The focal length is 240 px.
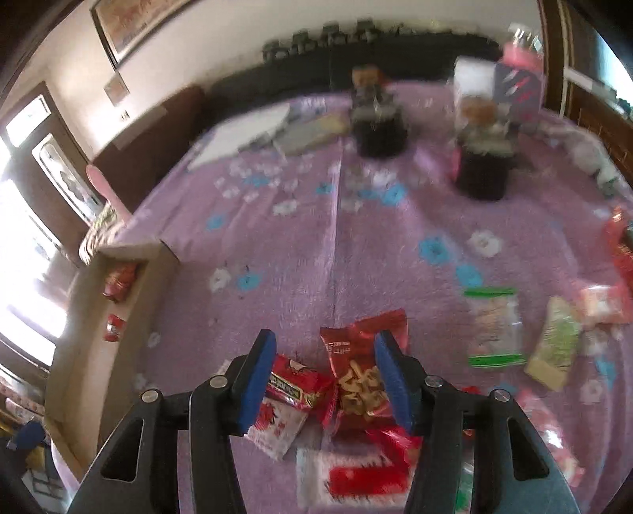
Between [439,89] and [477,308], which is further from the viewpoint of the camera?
[439,89]

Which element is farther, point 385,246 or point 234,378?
point 385,246

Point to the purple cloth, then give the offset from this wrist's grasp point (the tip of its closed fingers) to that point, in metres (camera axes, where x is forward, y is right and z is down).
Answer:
(356, 244), offset (0.058, 0.025, -0.057)

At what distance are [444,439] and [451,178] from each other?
227 millimetres

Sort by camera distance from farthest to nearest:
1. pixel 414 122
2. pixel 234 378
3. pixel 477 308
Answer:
pixel 414 122
pixel 477 308
pixel 234 378

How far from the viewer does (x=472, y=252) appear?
0.16 meters

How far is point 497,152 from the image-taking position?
143 mm

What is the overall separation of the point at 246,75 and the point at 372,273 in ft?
5.01

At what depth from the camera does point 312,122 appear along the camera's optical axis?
13.51 inches

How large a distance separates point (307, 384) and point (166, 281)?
0.628 ft

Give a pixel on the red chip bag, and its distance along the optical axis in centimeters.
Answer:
[362, 368], 12.2 centimeters

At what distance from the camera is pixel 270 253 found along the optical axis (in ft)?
0.68

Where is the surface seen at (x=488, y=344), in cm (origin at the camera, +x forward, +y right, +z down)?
(11.9, 10.2, 4.4)

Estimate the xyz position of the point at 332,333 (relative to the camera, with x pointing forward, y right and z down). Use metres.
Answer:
(0.142, 0.006, 0.036)

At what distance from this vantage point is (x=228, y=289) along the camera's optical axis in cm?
19.8

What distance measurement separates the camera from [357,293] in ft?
0.54

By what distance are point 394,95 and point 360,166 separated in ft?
0.37

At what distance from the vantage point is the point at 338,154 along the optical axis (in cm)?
27.8

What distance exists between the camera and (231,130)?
444 mm
